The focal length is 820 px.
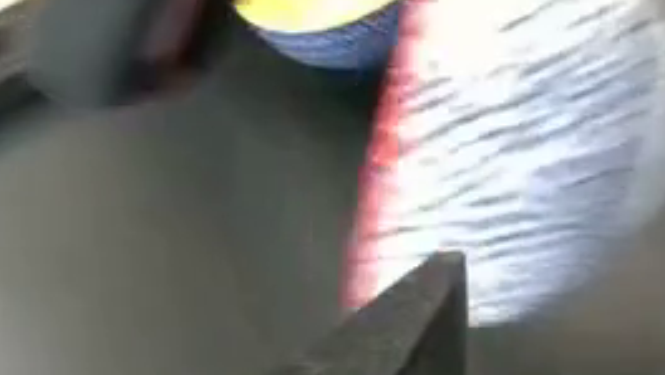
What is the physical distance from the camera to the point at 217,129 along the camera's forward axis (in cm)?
45.7

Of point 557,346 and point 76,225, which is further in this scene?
point 76,225

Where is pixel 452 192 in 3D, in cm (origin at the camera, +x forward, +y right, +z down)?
(14.2, 2.1, 0.1)

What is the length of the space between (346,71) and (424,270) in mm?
348

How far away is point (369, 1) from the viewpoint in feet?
1.42

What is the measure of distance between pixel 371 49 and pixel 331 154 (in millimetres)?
56

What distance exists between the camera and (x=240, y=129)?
44.9 cm

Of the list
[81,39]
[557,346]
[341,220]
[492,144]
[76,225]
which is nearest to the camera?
[492,144]

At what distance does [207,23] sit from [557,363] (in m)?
0.18

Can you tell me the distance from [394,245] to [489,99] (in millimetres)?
31

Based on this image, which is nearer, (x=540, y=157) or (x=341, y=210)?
(x=540, y=157)

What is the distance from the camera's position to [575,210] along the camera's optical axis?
146mm

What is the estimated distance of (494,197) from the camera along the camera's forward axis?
0.14 meters

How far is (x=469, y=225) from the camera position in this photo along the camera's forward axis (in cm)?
14.3

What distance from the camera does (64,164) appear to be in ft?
1.61

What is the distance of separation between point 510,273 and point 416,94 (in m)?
0.04

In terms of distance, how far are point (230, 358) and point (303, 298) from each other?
0.04m

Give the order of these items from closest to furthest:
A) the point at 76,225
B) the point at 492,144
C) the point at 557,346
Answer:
the point at 492,144, the point at 557,346, the point at 76,225

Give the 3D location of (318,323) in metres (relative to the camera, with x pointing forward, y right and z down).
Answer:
(0.362, -0.004, 0.058)

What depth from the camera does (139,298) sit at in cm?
41.3

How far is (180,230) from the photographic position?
0.43 meters

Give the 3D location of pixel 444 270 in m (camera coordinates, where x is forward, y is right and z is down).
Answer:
(0.099, 0.014, 0.010)

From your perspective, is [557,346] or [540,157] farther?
[557,346]
